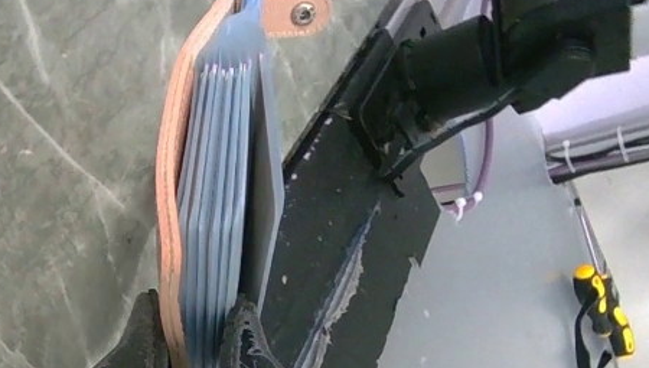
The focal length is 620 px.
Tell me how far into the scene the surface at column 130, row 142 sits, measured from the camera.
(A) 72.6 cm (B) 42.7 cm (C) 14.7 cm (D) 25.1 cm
D

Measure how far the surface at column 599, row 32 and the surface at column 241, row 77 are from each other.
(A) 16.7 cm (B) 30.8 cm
B

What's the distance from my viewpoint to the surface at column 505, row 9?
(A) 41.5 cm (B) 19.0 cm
A

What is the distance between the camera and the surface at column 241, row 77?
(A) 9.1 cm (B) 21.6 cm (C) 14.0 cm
C

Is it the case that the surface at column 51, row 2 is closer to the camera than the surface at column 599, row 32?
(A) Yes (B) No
A

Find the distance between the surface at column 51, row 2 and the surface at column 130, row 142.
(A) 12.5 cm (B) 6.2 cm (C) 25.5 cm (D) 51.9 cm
B

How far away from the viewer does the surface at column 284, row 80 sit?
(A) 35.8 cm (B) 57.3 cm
A

